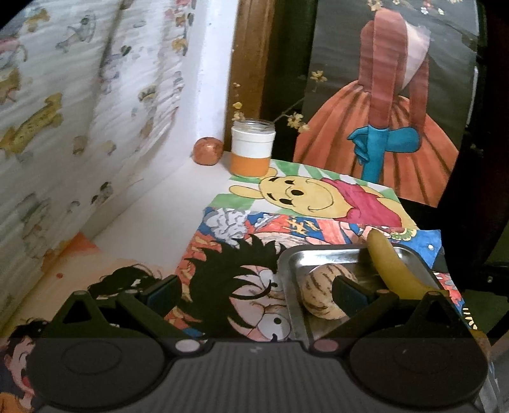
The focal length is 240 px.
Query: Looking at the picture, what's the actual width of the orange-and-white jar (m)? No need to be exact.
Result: 0.08 meters, roughly.
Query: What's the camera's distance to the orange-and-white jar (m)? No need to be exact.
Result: Around 0.41 meters.
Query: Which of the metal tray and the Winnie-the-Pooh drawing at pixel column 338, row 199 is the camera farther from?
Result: The more distant is the Winnie-the-Pooh drawing.
